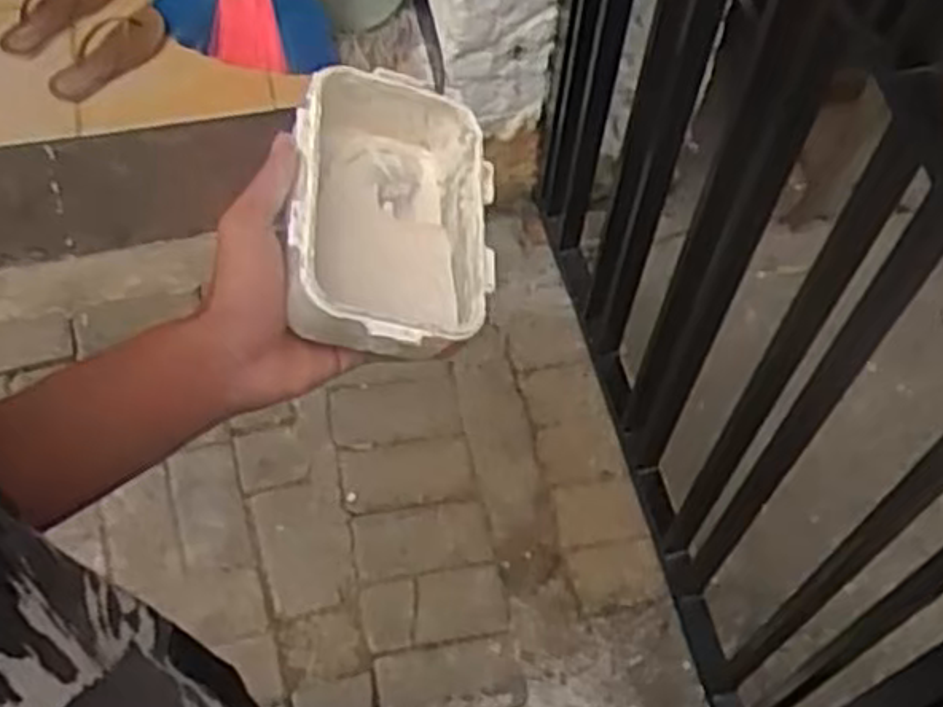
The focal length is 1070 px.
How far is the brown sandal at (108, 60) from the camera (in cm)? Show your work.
Edge pixels: (49, 88), (164, 19)
Real span ≈ 21.2 cm
Apparent span = √((164 - 49)² + (88 - 19)²) = 134 px
Distance = focal length × real span / apparent span = 1070 × 21.2 / 134 = 169.3 cm
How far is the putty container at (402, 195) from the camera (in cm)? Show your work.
Edge pixels: (385, 69), (385, 357)
Real span ≈ 14.8 cm
Apparent span = 357 - 69 = 288 px
Distance = focal length × real span / apparent span = 1070 × 14.8 / 288 = 55.0 cm
